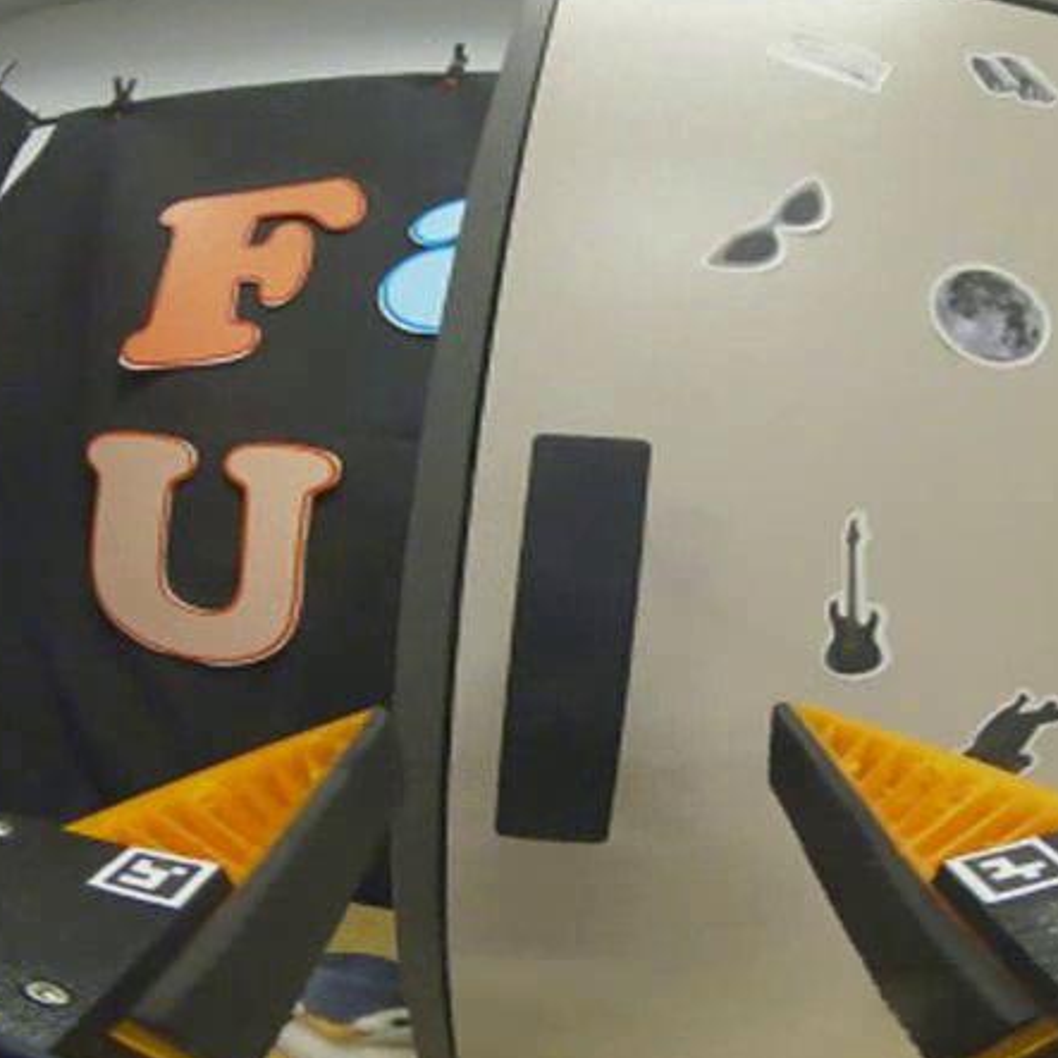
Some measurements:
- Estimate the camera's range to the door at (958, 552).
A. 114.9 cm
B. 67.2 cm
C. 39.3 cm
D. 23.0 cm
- D.
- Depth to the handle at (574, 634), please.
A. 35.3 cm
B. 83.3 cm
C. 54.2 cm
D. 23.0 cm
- D.
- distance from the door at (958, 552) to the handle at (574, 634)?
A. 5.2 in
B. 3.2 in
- A.
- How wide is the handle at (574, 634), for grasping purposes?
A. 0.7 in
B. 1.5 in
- B.
